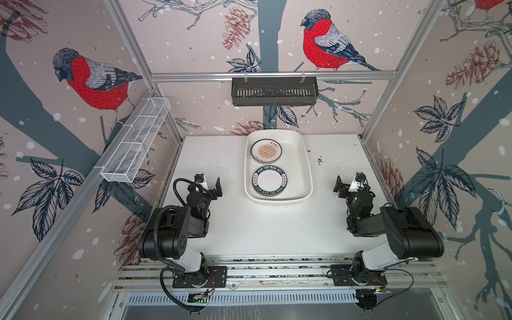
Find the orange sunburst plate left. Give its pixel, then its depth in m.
(264, 151), 1.133 m
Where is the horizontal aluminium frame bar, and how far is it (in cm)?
(272, 76), 92.7 cm
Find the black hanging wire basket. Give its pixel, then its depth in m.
(245, 91), 0.956 m
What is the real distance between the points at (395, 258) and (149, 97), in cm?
111.9
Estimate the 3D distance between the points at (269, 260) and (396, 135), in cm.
83.6
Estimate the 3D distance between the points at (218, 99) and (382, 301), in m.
1.13
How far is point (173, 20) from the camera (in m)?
0.79
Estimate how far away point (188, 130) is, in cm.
123.7
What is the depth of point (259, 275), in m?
0.76
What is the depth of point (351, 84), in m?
1.00
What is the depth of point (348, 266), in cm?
76.3
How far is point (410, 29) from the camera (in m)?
0.81
